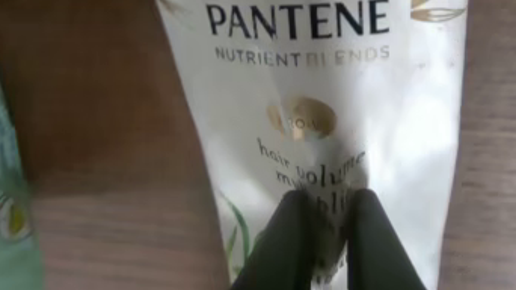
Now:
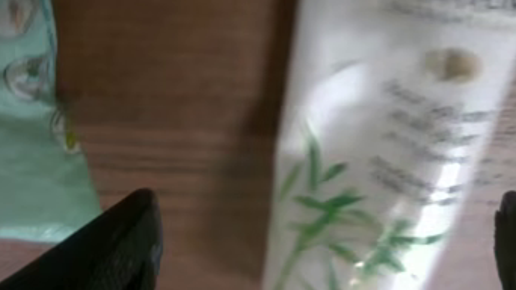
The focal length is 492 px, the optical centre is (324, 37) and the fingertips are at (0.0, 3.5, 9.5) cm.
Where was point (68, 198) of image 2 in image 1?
[6, 289]
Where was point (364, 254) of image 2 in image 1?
out of view
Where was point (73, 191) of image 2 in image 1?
[12, 280]
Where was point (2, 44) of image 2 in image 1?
out of view
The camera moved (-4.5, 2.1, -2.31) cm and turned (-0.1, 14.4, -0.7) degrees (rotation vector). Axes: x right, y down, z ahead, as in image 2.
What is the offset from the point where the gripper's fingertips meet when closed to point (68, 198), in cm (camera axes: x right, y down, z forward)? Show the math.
In image 1: (6, 289)
Lens distortion: small
Without the rotation = (6, 289) rotated by (0.1, -14.4, 0.7) degrees = (-212, 342)
Parallax in x = -212 - 68 = -280 px
Pixels from centre = -212 - 324 = -536 px
Depth = (focal length × move right - pixels from centre × move ahead) / parallax = (492 × (-4.5) - (-536) × (-2.31)) / (-280) = (-2214 - 1238.16) / (-280) = -3452.16 / (-280) = 12.3 cm
Right of the camera = (x - centre x) × depth / focal length = (68 - 324) × 12.3 / 492 = -6.4 cm
Down from the camera = (y - centre y) × depth / focal length = (198 - 37) × 12.3 / 492 = 4.0 cm
From the fingertips = (right, down, depth) - fingertips = (-6.4, 4.0, 12.3) - (0.0, 3.5, 9.5) = (-6.4, 0.5, 2.8) cm
Would the fingertips close on that exact spot? no
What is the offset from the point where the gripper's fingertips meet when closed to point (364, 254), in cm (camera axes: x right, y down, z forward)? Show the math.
In image 1: out of view, so can't triangulate
Estimated depth ≈ 15.1 cm
Right of the camera = (x - centre x) × depth / focal length = (364 - 324) × 15.1 / 492 = 1.2 cm
Down from the camera = (y - centre y) × depth / focal length = (254 - 37) × 15.1 / 492 = 6.7 cm
From the fingertips = (right, down, depth) - fingertips = (1.2, 6.7, 15.1) - (0.0, 3.5, 9.5) = (1.2, 3.2, 5.6) cm
Would the fingertips close on that exact spot? no
